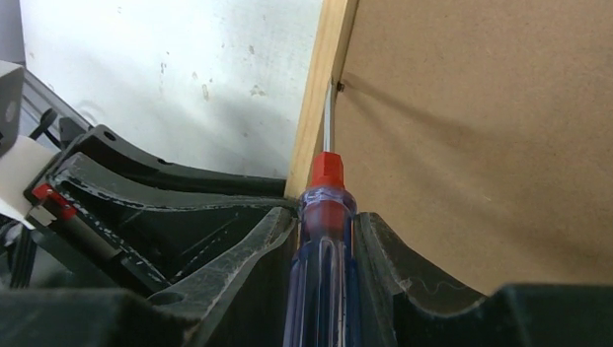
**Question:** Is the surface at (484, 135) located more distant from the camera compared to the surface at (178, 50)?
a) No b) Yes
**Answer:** a

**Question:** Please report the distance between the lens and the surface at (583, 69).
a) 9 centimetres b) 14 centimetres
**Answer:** b

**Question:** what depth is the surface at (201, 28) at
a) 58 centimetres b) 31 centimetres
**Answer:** b

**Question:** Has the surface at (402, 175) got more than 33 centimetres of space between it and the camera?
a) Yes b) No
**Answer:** b

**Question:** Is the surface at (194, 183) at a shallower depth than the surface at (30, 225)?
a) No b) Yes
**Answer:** a

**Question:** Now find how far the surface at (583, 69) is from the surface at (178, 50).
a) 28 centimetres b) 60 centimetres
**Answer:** a

